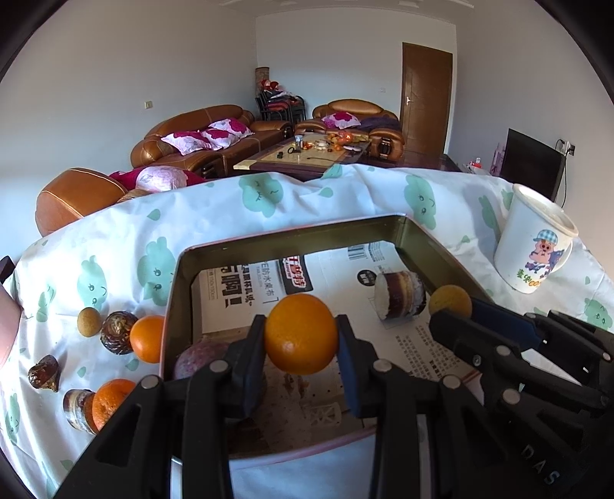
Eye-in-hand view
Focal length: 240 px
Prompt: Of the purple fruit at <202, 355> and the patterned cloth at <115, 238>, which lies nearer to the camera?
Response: The purple fruit.

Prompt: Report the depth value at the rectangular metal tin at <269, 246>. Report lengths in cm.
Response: 19.0 cm.

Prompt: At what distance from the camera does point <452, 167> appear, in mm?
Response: 3014 mm.

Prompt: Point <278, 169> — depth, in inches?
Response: 55.8 in.

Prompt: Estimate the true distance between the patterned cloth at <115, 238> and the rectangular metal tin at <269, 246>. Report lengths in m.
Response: 0.166 m.

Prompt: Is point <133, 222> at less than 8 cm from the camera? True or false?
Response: False.

